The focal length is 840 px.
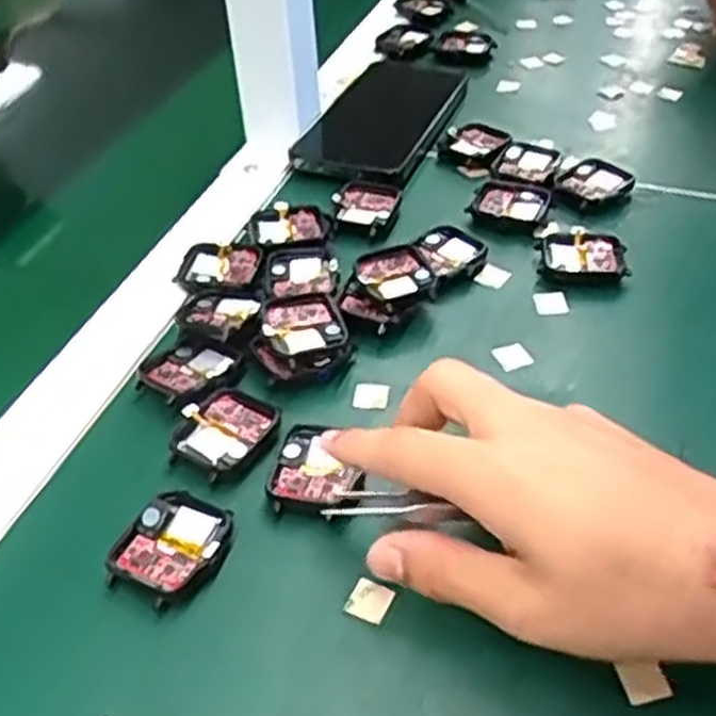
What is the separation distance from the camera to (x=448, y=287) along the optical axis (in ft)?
1.464

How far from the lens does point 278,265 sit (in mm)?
458

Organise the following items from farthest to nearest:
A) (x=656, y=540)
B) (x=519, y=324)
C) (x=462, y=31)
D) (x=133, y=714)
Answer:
1. (x=462, y=31)
2. (x=519, y=324)
3. (x=133, y=714)
4. (x=656, y=540)

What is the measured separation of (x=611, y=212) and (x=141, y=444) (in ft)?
1.016

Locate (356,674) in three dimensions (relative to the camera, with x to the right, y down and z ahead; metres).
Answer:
(-0.001, 0.113, 0.296)

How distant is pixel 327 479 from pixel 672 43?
546mm

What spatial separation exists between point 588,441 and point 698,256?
0.288m

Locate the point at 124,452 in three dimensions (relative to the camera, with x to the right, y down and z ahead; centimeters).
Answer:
(-10.2, 4.1, 36.7)

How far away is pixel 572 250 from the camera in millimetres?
457

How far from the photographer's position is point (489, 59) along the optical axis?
672 millimetres

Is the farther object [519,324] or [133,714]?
[519,324]

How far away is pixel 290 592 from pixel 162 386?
12.2cm

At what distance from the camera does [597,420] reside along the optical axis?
0.294m

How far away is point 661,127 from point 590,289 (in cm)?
22.1

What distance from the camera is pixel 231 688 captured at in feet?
0.956

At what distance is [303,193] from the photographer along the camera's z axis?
51.3 cm

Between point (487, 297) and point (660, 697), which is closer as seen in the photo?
point (660, 697)

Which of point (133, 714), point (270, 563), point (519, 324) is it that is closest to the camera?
point (133, 714)

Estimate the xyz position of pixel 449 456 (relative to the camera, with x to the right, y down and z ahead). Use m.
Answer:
(0.031, 0.034, 0.286)

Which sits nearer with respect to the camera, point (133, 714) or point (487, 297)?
point (133, 714)

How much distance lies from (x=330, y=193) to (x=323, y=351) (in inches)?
5.64

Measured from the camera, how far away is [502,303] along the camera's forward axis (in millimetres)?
444

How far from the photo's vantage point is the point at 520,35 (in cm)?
71.5
